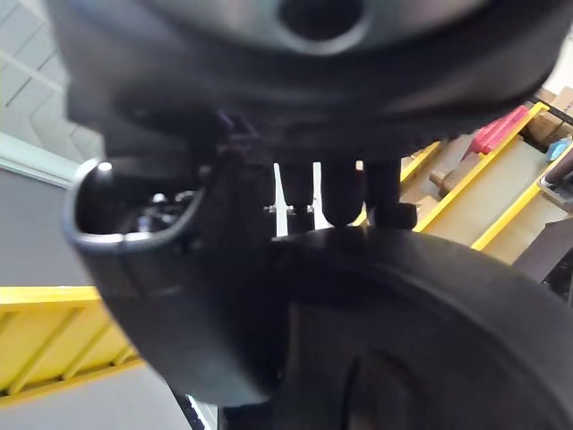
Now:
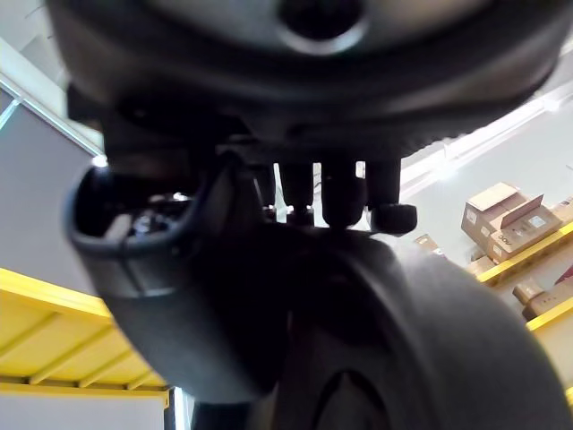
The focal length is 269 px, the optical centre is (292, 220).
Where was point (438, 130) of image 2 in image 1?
on the gripper
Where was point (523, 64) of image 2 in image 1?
on the gripper
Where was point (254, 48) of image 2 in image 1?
on the gripper
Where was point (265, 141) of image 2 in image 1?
on the gripper
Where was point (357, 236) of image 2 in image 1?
on the gripper
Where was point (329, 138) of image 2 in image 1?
on the gripper
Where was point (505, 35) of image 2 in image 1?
on the gripper
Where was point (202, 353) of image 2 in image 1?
on the gripper
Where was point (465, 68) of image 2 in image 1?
on the gripper
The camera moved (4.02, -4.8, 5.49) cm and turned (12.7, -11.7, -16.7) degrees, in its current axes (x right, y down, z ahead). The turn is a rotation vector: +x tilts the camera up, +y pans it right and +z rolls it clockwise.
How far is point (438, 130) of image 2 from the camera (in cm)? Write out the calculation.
Same point in image 1: it moves with the camera, so can't triangulate
Estimated depth ≈ 6.1 cm
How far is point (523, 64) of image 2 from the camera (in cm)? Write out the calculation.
Same point in image 1: it moves with the camera, so can't triangulate
Estimated depth ≈ 5.0 cm
